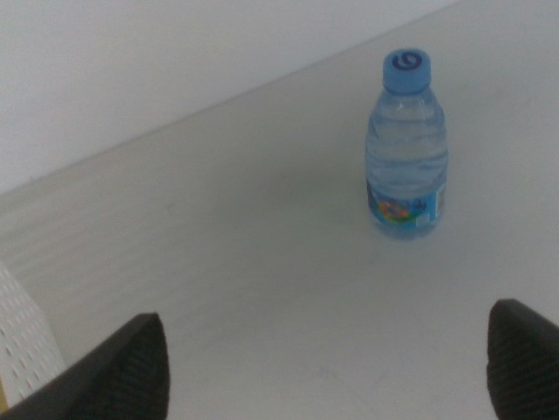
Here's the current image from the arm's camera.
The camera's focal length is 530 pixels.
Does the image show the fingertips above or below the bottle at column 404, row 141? In the image, the fingertips are below the bottle at column 404, row 141.
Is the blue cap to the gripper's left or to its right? I'm going with right.
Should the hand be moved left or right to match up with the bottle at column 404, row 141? My answer: right.
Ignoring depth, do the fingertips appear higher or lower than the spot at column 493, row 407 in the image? The fingertips are higher in the image.
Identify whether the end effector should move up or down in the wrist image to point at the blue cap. Up, in the image.
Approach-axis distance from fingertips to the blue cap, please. Roughly 0.267 m ahead of the tips.
